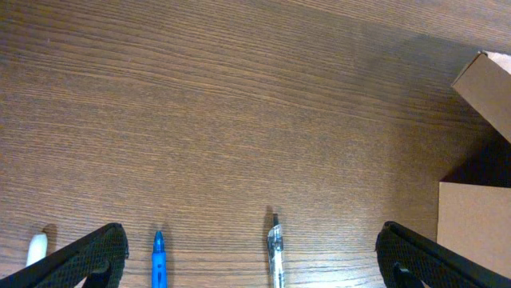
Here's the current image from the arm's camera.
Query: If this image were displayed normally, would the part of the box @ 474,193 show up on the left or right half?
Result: right
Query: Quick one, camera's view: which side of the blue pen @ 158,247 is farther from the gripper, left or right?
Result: left
